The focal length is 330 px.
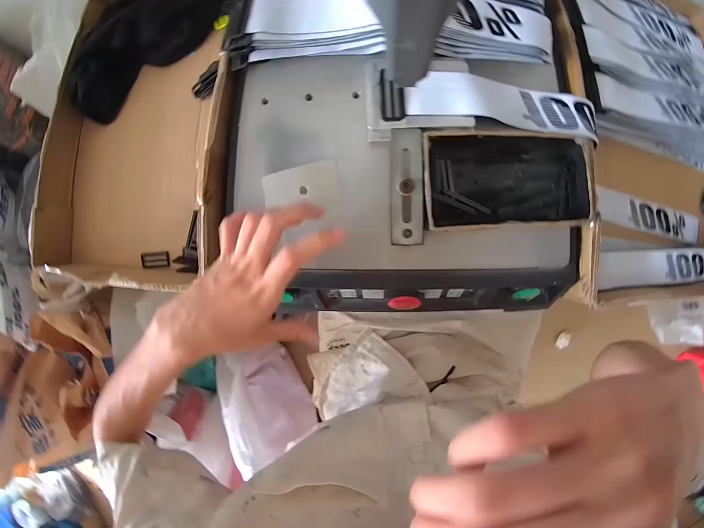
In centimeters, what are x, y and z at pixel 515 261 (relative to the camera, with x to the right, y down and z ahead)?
(16.2, -0.1, 30.4)

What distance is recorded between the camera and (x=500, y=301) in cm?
37.0

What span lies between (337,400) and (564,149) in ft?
1.47

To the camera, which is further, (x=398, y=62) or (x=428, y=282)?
(x=428, y=282)

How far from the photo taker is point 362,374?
459 mm

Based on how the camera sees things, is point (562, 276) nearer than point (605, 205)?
Yes

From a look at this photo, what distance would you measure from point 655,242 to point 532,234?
0.898 feet

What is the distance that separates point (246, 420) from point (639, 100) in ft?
3.16

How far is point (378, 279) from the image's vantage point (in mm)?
349

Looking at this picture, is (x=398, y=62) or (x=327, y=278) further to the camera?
(x=327, y=278)

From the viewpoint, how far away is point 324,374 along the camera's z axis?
480 mm

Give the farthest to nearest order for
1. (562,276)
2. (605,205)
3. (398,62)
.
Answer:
1. (605,205)
2. (562,276)
3. (398,62)

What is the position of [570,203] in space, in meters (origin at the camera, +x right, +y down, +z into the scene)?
(0.227, -0.061, 0.290)

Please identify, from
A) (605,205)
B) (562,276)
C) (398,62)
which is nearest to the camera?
(398,62)

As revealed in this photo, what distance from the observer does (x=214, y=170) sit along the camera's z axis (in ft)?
1.07

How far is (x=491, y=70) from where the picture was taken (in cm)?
32.8

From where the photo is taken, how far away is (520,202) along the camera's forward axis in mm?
294

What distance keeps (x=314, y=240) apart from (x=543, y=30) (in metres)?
0.32

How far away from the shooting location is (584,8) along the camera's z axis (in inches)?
10.08

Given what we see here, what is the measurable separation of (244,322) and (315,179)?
155mm

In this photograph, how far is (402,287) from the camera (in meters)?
0.35

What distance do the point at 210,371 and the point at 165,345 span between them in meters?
0.87

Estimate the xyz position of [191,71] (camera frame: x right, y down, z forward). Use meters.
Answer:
(-0.256, -0.281, 0.403)
